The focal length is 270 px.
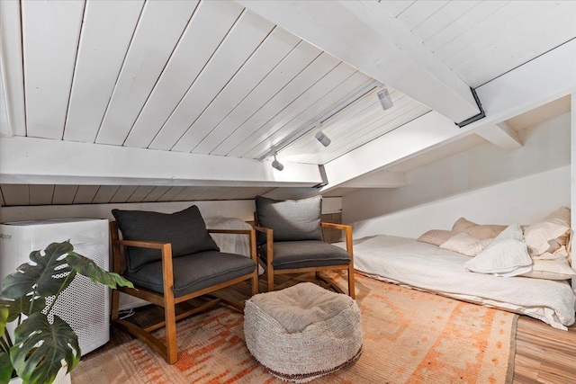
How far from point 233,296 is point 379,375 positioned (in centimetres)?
143

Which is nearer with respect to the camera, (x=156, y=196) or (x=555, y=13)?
(x=555, y=13)

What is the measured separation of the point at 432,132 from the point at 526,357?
153 centimetres

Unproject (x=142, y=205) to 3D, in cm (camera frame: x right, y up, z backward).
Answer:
(-129, -12, -241)

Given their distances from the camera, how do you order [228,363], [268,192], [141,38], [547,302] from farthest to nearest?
1. [268,192]
2. [547,302]
3. [228,363]
4. [141,38]

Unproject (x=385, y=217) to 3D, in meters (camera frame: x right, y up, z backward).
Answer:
(1.43, -0.37, -3.98)

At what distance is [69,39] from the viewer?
0.93 metres

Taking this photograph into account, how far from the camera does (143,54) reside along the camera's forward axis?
1.05 meters

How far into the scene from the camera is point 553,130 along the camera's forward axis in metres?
2.76

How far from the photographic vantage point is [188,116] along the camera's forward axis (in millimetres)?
1512

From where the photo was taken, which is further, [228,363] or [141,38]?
[228,363]

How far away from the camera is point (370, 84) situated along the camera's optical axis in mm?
1561

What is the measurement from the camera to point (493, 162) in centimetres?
312

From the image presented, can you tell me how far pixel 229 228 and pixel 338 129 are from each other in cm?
137

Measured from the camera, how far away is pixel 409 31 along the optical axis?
3.94ft

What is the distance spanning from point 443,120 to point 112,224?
8.42 feet

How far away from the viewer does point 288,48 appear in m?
1.19

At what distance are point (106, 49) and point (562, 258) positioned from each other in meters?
3.10

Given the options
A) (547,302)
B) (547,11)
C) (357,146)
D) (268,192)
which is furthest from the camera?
(268,192)

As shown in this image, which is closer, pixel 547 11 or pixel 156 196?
pixel 547 11

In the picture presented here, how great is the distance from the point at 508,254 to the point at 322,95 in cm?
193

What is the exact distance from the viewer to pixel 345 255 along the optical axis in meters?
2.23

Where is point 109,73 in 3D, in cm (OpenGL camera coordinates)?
(-73, 48, -110)
